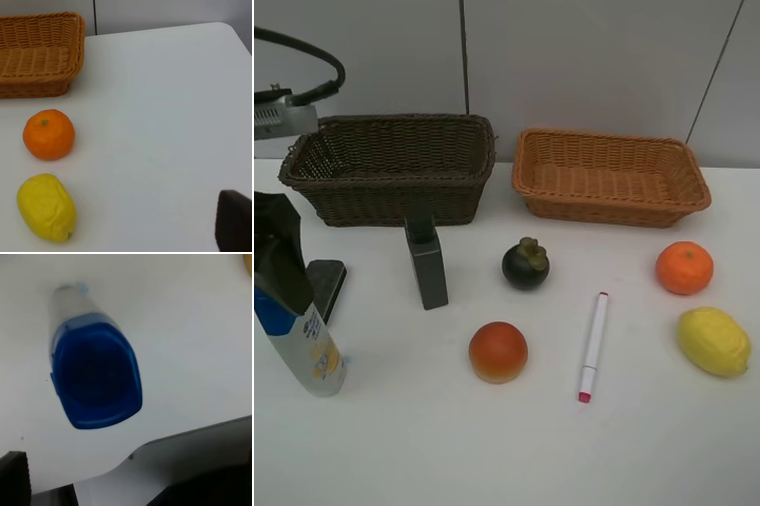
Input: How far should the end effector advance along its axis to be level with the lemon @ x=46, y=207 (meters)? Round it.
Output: 0.19m.
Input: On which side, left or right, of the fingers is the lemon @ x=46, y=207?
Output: Left.
